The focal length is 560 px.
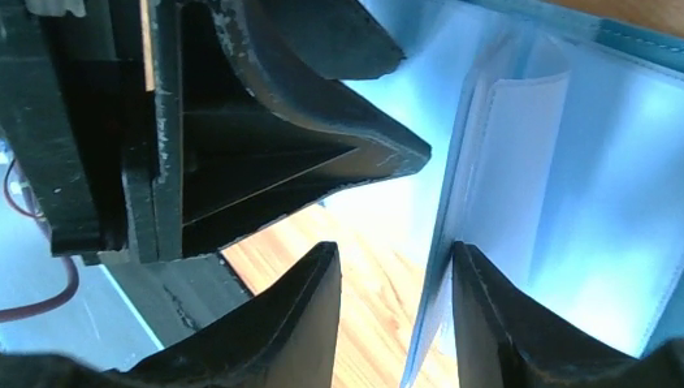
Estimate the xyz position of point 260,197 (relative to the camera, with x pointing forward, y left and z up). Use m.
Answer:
(0.158, 0.022, -0.001)

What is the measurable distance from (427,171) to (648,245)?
0.079 m

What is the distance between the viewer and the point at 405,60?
19.1 cm

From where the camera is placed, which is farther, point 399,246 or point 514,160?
point 399,246

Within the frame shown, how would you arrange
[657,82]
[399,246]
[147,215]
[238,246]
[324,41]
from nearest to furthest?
[147,215] < [657,82] < [324,41] < [399,246] < [238,246]

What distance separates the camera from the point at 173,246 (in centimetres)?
13.4

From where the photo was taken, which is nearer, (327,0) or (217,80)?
(217,80)

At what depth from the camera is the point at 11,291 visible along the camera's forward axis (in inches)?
23.64

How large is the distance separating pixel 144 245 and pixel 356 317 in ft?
0.486

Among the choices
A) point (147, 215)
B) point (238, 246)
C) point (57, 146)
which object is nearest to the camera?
point (57, 146)

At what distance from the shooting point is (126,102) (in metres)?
0.108

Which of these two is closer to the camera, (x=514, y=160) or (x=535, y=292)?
(x=514, y=160)

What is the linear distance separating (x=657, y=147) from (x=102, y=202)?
14.2 cm

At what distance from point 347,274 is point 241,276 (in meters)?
0.084

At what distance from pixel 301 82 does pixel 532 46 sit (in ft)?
0.281

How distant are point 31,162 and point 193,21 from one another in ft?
0.122

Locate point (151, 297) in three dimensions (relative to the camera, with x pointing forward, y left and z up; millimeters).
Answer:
(386, 126, -69)

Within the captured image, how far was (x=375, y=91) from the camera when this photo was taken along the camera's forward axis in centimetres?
20.4

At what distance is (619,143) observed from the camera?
0.153m

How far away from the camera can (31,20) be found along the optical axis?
0.074 metres

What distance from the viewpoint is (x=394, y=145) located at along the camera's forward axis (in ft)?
0.490

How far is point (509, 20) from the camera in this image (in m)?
0.163

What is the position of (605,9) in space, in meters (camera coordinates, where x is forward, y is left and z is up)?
(0.147, -0.073, 0.051)
